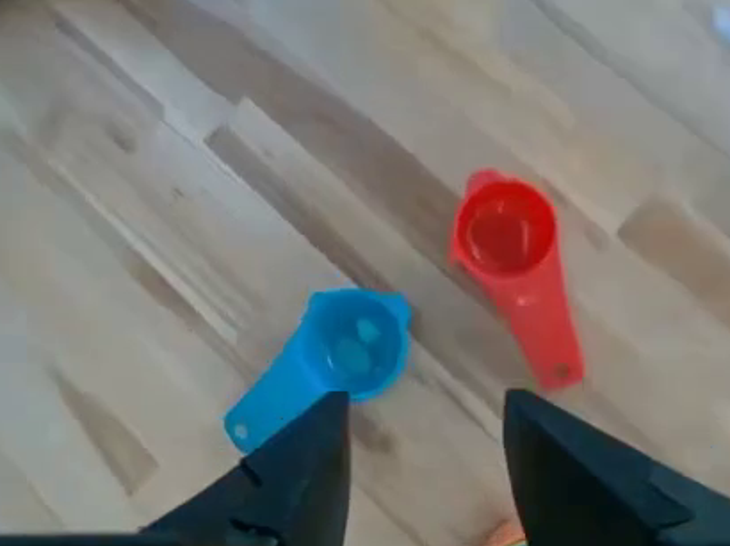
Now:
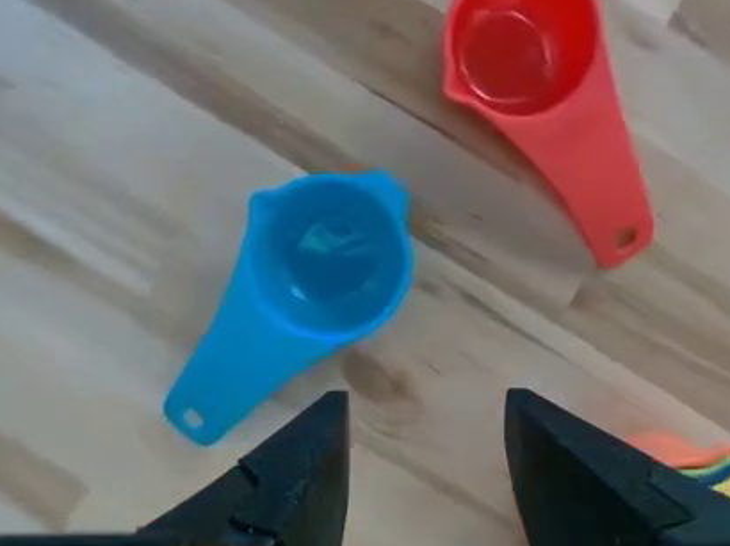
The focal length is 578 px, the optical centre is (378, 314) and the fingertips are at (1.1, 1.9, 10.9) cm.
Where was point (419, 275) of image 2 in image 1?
[415, 368]
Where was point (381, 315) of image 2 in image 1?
[380, 387]
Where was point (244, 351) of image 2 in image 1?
[285, 392]
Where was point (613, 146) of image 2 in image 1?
[557, 308]
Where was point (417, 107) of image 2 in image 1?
[438, 259]
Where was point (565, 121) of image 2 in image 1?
[524, 286]
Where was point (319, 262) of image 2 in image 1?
[348, 345]
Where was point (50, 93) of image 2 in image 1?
[206, 204]
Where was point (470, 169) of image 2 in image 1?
[464, 305]
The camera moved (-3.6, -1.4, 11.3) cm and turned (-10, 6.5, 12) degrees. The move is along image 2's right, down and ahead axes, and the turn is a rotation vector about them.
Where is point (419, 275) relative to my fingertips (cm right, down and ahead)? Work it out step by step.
In image 1: (415, 368)
Lens distortion: small
Without the rotation = (415, 368) rotated by (10, -6.5, -12) degrees = (350, 265)
Disparity in x = 350 - 419 = -69 px
Pixels from centre = 350 - 378 = -28 px
Depth = (focal length × move right - pixels from centre × move ahead) / disparity = (578 × (-3.6) - (-28) × 11.3) / (-69) = (-2080.8 - (-316.4)) / (-69) = -1764.4 / (-69) = 25.6 cm
Right of the camera = (x - centre x) × depth / focal length = (419 - 378) × 25.6 / 578 = 1.8 cm
Down from the camera = (y - centre y) × depth / focal length = (275 - 314) × 25.6 / 578 = -1.7 cm
Offset = (right, down, depth) - fingertips = (1.8, -1.7, 25.6) - (1.1, 1.9, 10.9) = (0.7, -3.6, 14.7) cm
Between the fingers? no
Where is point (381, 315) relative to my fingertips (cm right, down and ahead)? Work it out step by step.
In image 1: (380, 387)
Lens distortion: small
Without the rotation = (380, 387) rotated by (10, -6.5, -12) degrees = (319, 291)
Disparity in x = 319 - 381 = -62 px
Pixels from centre = 319 - 378 = -59 px
Depth = (focal length × move right - pixels from centre × move ahead) / disparity = (578 × (-3.6) - (-59) × 11.3) / (-62) = (-2080.8 - (-666.7)) / (-62) = -1414.1 / (-62) = 22.8 cm
Right of the camera = (x - centre x) × depth / focal length = (381 - 378) × 22.8 / 578 = 0.1 cm
Down from the camera = (y - centre y) × depth / focal length = (315 - 314) × 22.8 / 578 = 0.0 cm
Offset = (right, down, depth) - fingertips = (0.1, 0.0, 22.8) - (1.1, 1.9, 10.9) = (-1.0, -1.9, 11.9) cm
Between the fingers? no
